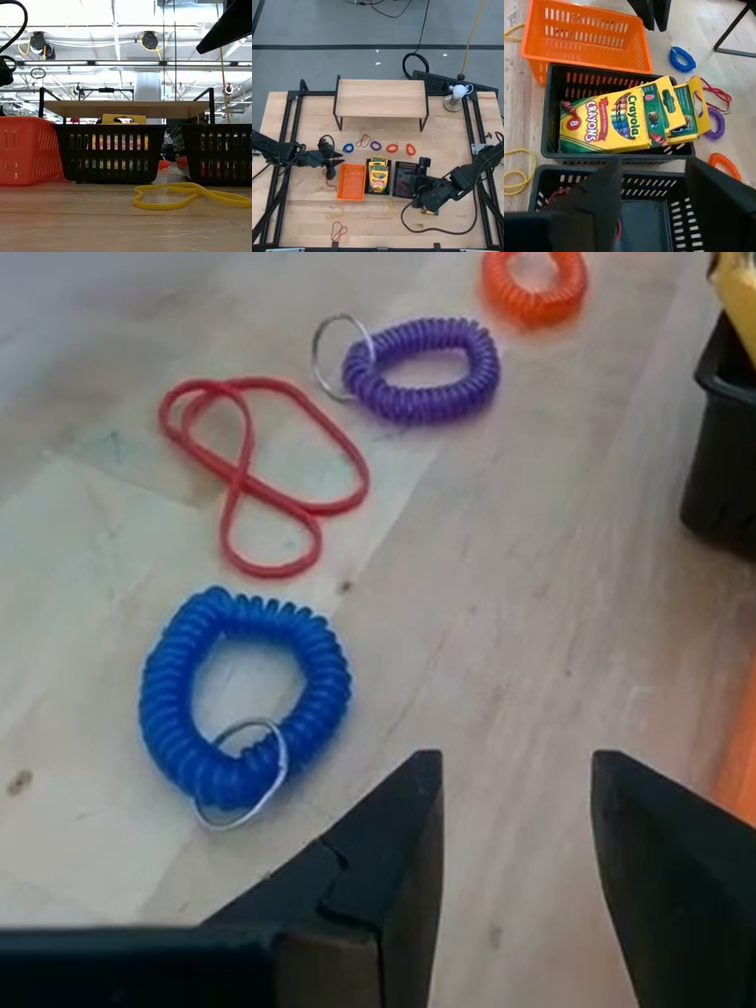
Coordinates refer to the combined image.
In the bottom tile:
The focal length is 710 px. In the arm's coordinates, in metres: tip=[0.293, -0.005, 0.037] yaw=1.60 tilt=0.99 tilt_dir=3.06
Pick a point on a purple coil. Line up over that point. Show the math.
Purple coil: at (426, 366)
Where the gripper would land: (465, 869)
Error right in the picture ≈ -0.012 m
Error up in the picture ≈ 0.166 m
Picture right, in the arm's axes = (cos(yaw), sin(yaw)) = (cos(1.60), sin(1.60)) = (-0.029, 1.000)
Picture up, in the arm's axes = (-sin(yaw), cos(yaw)) = (-1.000, -0.029)
Move = error right × picture right + error up × picture up = -0.012 × (-0.029, 1.000) + 0.166 × (-1.000, -0.029) = (-0.166, -0.017) m
Goal = tip + move = (0.293, -0.005) + (-0.166, -0.017) = (0.127, -0.022) m
Distance to move = √((-0.166)² + (-0.017)²) = 0.167 m
Lined up before the move (within 0.02 m)? 0.167 ≥ 0.02, so no
